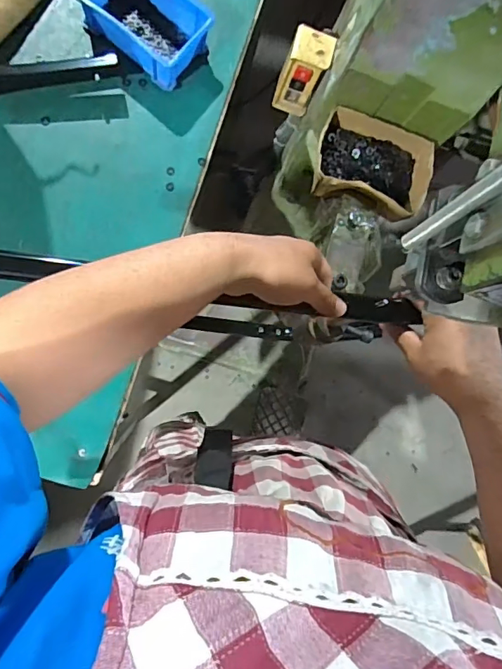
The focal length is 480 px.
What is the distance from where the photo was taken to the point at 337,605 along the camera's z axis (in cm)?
20.4

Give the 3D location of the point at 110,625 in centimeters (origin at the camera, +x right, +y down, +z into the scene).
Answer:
(-5.1, 10.5, 17.3)

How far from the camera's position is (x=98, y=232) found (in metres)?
0.597

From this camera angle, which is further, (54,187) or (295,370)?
(295,370)

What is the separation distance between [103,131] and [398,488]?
1282 mm

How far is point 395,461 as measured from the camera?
1459 mm

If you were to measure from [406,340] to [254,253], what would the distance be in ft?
0.592

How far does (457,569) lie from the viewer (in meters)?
0.248

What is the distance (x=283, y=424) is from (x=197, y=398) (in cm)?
26.6

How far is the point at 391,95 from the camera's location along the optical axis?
0.532 metres

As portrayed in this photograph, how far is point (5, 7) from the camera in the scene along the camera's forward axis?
57.8 cm

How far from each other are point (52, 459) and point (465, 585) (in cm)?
45.2

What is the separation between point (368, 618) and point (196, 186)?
54.0 cm

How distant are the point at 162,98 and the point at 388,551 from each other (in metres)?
0.600

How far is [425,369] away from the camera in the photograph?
1.387 feet

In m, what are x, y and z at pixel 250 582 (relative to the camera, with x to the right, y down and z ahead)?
(0.000, 0.103, 0.199)

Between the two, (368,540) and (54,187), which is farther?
(54,187)

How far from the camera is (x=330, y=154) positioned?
0.603m

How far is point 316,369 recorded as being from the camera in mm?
1432

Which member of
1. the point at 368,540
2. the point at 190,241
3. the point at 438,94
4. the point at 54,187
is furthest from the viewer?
the point at 54,187

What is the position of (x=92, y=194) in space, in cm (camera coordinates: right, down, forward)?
(-19.8, -17.6, 60.0)

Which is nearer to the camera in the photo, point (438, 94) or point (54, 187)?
point (438, 94)

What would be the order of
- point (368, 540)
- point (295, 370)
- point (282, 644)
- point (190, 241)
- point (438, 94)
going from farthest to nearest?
1. point (295, 370)
2. point (438, 94)
3. point (190, 241)
4. point (368, 540)
5. point (282, 644)
